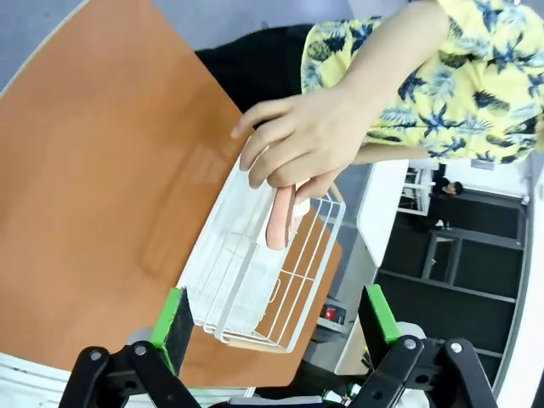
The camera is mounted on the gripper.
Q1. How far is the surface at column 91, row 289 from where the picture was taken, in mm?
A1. ~415 millimeters

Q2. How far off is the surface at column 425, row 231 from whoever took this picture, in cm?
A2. ~500.3 centimeters

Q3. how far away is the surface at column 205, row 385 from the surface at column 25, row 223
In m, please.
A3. ~0.560 meters

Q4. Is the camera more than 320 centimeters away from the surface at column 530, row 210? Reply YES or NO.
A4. YES

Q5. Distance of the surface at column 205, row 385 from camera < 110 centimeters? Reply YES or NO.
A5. YES

